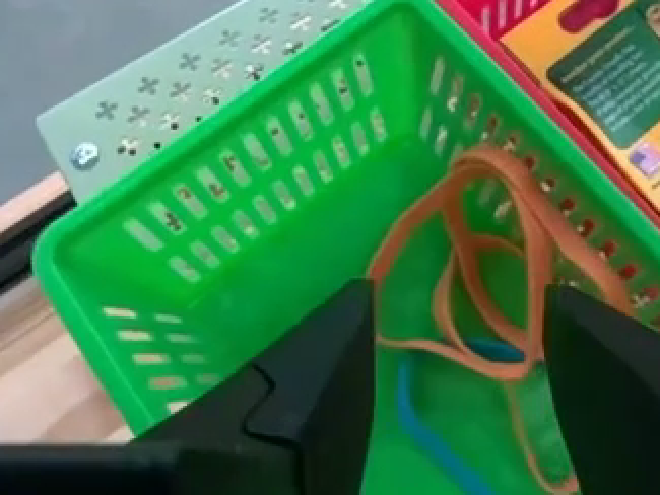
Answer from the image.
Seen through the back of a slide of this image, which side holds the green basket at (187, 264), left or right? -> right
If the robot shifts sideways to the camera's right, does it go away from or toward the green basket at (187, 264)? -> away from
